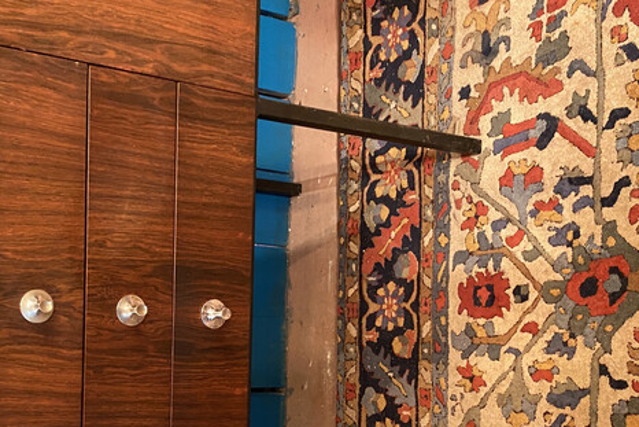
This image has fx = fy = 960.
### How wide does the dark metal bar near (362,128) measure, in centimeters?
roughly 2.1 cm

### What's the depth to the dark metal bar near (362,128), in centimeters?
roughly 101.9 cm

